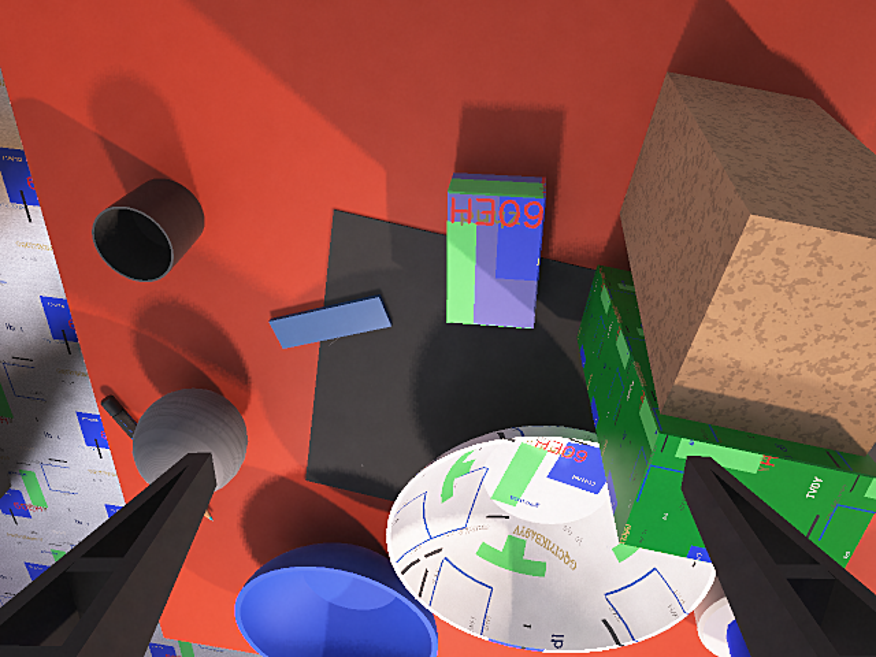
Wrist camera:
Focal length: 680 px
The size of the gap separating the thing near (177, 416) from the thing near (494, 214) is 0.151 m.
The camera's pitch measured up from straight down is 35°.
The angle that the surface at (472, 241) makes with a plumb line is 90°.
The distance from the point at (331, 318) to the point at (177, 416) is 0.106 m.
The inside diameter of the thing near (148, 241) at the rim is 0.039 m.
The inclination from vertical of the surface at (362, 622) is 50°.
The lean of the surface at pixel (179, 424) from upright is 27°.
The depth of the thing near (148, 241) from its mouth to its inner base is 0.034 m.
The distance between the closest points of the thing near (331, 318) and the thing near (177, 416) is 0.051 m.
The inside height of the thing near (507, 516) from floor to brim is 0.060 m.
